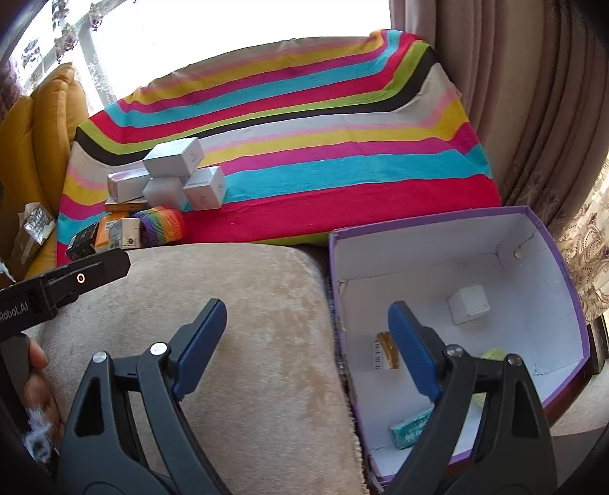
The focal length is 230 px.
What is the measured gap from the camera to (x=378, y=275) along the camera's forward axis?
31.1cm

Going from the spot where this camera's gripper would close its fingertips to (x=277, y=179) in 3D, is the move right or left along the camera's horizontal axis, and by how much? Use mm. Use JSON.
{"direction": "left", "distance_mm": 40}

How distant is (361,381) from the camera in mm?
230

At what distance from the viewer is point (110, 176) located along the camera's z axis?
0.851 ft

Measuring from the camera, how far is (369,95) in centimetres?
44.3

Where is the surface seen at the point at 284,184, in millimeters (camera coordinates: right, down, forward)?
(-29, -70, 289)

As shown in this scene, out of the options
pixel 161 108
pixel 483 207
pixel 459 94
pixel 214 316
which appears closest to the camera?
pixel 214 316

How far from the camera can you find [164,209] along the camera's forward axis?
0.23 meters

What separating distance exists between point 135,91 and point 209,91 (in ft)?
0.94

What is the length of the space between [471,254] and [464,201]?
0.10 meters

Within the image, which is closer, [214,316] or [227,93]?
[214,316]

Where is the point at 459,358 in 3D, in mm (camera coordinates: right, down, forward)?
(53, 41, 62)

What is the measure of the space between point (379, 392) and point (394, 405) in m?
0.03

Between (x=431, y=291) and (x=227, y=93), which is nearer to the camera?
(x=431, y=291)

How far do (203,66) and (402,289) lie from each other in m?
0.74

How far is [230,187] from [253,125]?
20.1 centimetres

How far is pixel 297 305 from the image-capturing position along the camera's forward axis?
15.6cm

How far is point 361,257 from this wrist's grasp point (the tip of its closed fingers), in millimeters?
151

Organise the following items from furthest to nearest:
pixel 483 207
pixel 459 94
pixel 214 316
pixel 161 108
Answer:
1. pixel 161 108
2. pixel 459 94
3. pixel 483 207
4. pixel 214 316

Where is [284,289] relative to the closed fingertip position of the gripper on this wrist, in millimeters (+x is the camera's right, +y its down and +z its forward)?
(-17, -2, 34)

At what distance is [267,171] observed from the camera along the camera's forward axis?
12.27 inches

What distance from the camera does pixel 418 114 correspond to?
370mm

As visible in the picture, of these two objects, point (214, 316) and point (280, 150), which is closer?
point (214, 316)

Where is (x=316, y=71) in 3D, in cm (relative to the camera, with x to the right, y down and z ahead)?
(2.3, -44.2, 49.8)

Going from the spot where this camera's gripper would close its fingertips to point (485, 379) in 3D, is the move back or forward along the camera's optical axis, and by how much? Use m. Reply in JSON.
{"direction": "back", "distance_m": 0.076}

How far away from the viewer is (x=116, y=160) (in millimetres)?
421

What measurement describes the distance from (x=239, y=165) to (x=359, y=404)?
358mm
